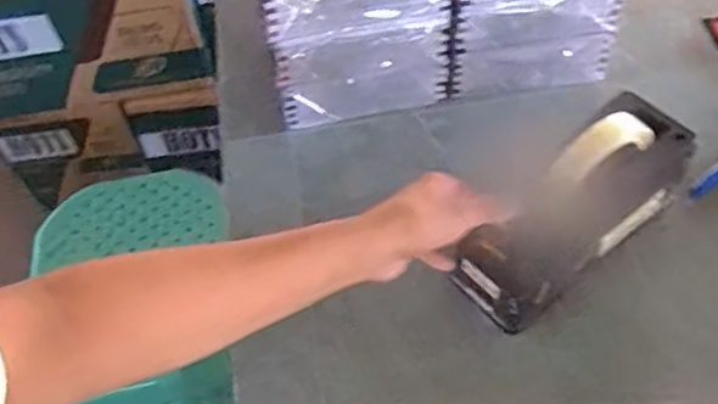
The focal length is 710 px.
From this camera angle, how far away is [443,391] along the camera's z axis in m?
0.526

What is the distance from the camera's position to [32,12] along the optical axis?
1235 millimetres

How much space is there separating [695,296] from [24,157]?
1386 millimetres

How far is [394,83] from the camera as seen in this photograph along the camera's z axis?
0.690m

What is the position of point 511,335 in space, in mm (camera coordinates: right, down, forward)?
(119, 103, 547)

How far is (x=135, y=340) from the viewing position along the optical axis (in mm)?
422

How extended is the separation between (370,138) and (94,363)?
0.368 m

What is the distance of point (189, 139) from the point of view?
4.898ft

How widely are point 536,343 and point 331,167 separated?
274mm

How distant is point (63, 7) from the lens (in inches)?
48.21

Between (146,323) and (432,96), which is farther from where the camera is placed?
(432,96)

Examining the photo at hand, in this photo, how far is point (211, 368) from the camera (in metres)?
0.880

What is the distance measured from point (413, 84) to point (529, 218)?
0.238 meters

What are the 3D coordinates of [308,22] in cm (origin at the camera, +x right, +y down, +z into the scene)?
(-4.2, -15.1, 60.6)

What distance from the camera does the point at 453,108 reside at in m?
0.727

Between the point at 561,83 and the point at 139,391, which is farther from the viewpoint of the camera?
the point at 139,391

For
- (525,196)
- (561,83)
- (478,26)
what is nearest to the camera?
(525,196)

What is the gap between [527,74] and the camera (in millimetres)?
711

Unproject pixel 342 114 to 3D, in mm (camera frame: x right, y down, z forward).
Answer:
(-16, -85, 707)

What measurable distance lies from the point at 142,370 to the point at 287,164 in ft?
1.052

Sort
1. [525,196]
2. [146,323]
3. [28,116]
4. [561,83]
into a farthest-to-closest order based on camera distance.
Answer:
[28,116]
[561,83]
[525,196]
[146,323]

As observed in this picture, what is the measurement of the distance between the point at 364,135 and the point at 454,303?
8.68 inches

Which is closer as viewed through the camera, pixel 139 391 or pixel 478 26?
pixel 478 26
